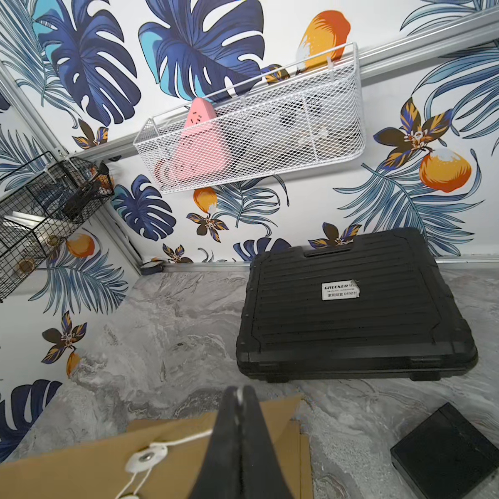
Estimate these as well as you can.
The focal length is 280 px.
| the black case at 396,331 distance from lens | 0.443 meters. |
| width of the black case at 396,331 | 0.366 meters. |
